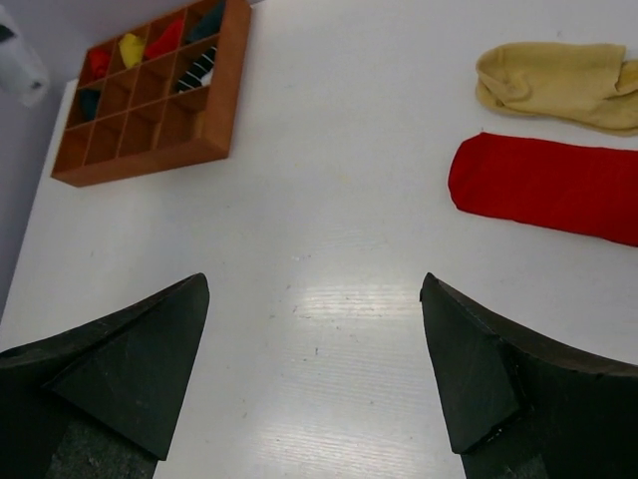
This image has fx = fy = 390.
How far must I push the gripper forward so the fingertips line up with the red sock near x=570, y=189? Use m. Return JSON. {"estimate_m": 0.163}
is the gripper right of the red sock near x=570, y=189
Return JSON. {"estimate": false}
